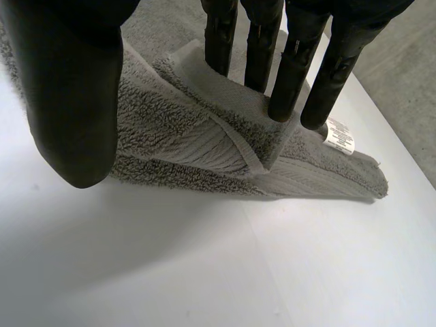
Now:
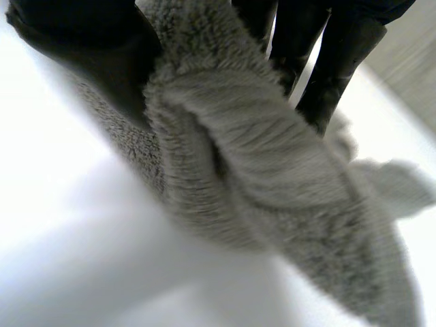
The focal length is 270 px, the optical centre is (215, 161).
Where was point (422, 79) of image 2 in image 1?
[396, 80]
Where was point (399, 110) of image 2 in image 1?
[372, 107]
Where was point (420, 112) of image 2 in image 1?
[391, 111]
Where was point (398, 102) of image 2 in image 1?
[372, 100]
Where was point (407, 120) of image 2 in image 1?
[378, 117]
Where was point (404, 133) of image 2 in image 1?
[373, 128]
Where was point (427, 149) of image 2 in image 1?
[391, 146]
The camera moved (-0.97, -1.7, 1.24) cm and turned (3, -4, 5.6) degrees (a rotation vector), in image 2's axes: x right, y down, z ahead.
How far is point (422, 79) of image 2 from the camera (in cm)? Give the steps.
In image 1: (396, 80)
Lens distortion: small
With the camera's turn undone = (396, 80) rotated by (-3, 4, -5.6) degrees = (413, 73)
Parallax in x = 413 - 422 = -9 px, too small to triangulate
Estimated depth ~ 54.6 cm
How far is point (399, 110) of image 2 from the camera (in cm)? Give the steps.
In image 1: (372, 107)
Lens distortion: small
With the camera's turn undone = (372, 107) rotated by (-3, 4, -5.6) degrees = (391, 103)
Parallax in x = 391 - 399 = -8 px, too small to triangulate
Estimated depth ~ 55.8 cm
